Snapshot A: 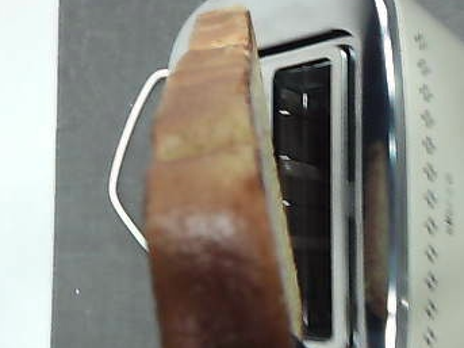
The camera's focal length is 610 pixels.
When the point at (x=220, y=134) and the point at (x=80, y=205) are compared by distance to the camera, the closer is the point at (x=220, y=134).
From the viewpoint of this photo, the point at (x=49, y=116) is 76.5 centimeters away.
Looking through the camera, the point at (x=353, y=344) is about 27.9 centimeters away.
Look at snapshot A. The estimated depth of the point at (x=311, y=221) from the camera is 30.7 centimeters.
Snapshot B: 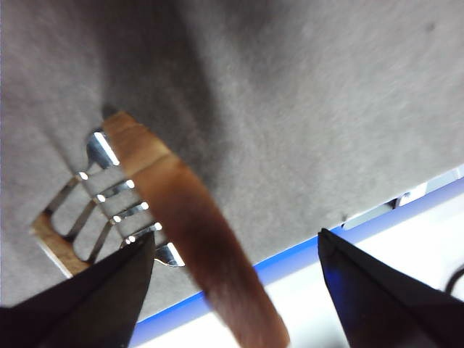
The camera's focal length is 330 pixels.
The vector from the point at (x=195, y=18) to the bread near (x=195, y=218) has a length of 15.0 centimeters.
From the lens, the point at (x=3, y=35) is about 18.2 centimeters away.
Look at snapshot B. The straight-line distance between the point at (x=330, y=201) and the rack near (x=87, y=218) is 18.6 centimeters.
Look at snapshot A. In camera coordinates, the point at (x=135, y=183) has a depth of 67.2 centimeters.
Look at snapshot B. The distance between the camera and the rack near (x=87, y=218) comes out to 22.5 centimeters.
